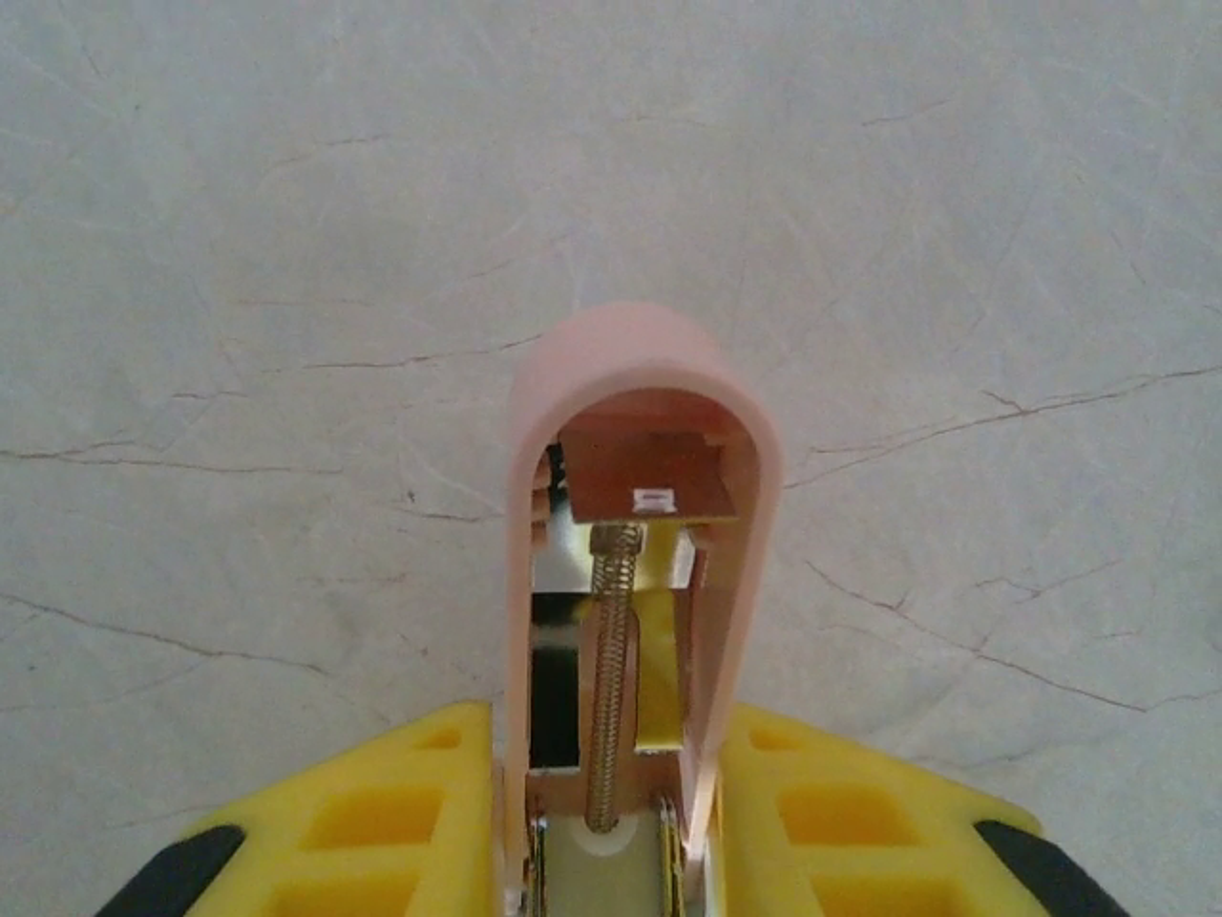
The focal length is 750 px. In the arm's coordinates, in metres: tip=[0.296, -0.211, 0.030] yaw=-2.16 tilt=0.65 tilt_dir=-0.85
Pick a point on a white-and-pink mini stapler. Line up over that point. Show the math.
White-and-pink mini stapler: at (640, 575)
Spot straight below the gripper: (606, 744)
Gap right in the picture ~ 0.000 m
Gap up in the picture ~ 0.020 m
Picture right, in the arm's axes = (cos(yaw), sin(yaw)) = (cos(-2.16), sin(-2.16)) = (-0.556, -0.831)
Picture up, in the arm's axes = (-sin(yaw), cos(yaw)) = (0.831, -0.556)
Move = gap right * picture right + gap up * picture up = 0.000 * (-0.556, -0.831) + 0.020 * (0.831, -0.556) = (0.017, -0.011) m
Target = tip + move = (0.296, -0.211) + (0.017, -0.011) = (0.313, -0.222) m
Length of the move = sqrt(0.017**2 + (-0.011)**2) = 0.02025 m
Lined up to begin with (within 0.02 m)? 0.02025 >= 0.02, so no
